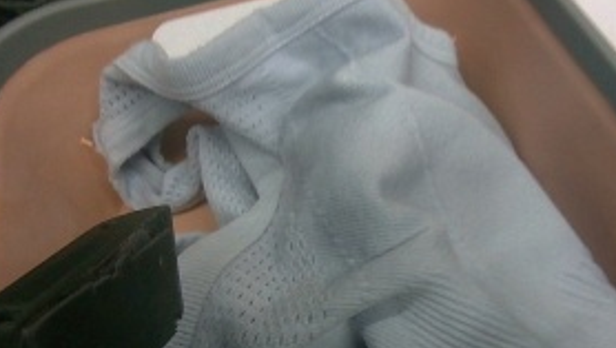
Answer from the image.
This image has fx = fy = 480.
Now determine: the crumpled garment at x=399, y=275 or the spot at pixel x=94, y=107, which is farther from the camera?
spot at pixel x=94, y=107
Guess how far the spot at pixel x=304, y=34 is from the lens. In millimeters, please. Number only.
165
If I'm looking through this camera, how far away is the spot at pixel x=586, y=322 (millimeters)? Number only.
126
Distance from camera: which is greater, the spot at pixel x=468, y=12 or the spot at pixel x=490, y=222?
spot at pixel x=468, y=12
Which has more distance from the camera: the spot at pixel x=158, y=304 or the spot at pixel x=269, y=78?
spot at pixel x=269, y=78
